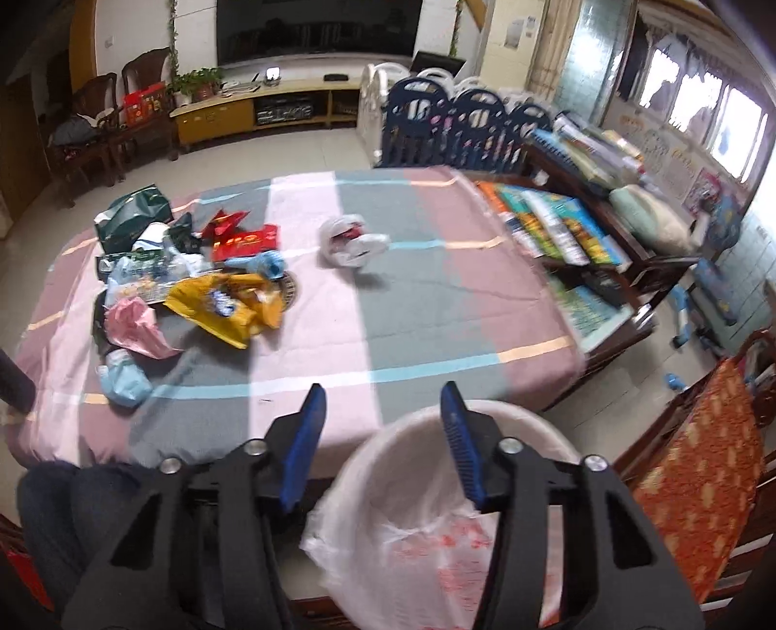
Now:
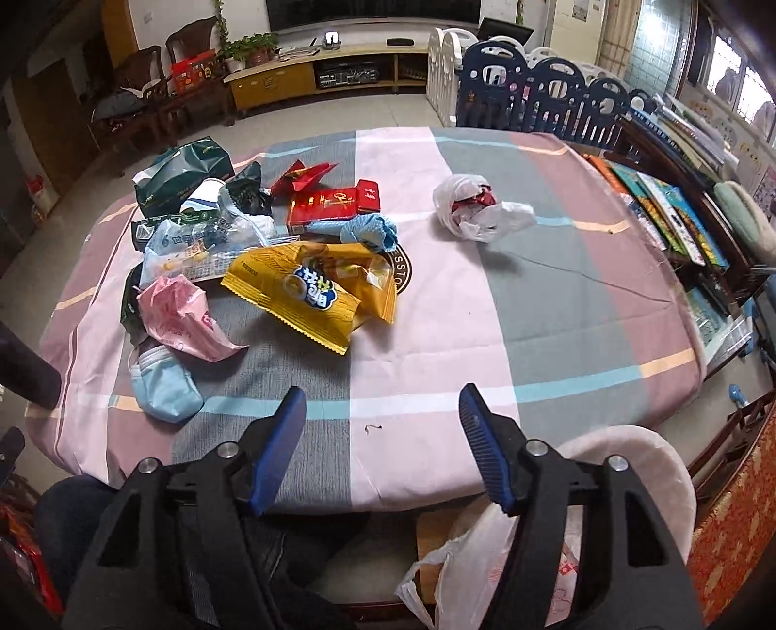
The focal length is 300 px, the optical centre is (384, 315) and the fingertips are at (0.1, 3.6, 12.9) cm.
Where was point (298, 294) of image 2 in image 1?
[211, 308]
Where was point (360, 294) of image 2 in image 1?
[256, 308]
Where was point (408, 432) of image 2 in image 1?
[288, 403]
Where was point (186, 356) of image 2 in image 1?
[140, 356]
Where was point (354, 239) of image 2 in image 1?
[255, 270]
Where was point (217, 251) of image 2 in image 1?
[161, 281]
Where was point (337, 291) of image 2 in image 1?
[237, 305]
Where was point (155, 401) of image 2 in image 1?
[118, 388]
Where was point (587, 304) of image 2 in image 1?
[448, 307]
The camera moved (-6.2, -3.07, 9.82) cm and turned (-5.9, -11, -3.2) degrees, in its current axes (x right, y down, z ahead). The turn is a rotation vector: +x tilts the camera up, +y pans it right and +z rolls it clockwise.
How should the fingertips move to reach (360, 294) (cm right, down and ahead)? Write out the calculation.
In image 1: (256, 308)
Lens distortion: too large to triangulate
Depth: about 23.7 cm
Right of the camera = (x - centre x) * depth / focal length = (360 - 384) * 23.7 / 300 = -1.9 cm
Down from the camera = (y - centre y) * depth / focal length = (294 - 315) * 23.7 / 300 = -1.7 cm
From the fingertips = (right, down, depth) - fingertips = (-1.9, -1.7, 23.7) - (0.1, 3.6, 12.9) = (-2.0, -5.3, 10.8) cm
Between the fingers? no
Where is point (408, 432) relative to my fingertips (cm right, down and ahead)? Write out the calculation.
In image 1: (288, 403)
Lens distortion: small
With the camera's turn undone = (288, 403) rotated by (5.9, 11, 3.2) degrees = (346, 364)
Parallax in y = 364 - 432 = -68 px
Pixels from centre = 364 - 315 = 49 px
Depth = (focal length * move down - pixels from centre * move ahead) / parallax = (300 * (-3.07) - 49 * 9.82) / (-68) = (-921 - 481.18) / (-68) = -1402.18 / (-68) = 20.6 cm
Right of the camera: about 1.7 cm
Down from the camera: about 8.6 cm
From the fingertips = (right, down, depth) - fingertips = (1.7, 8.6, 20.6) - (0.1, 3.6, 12.9) = (1.6, 5.0, 7.7) cm
Between the fingers? no
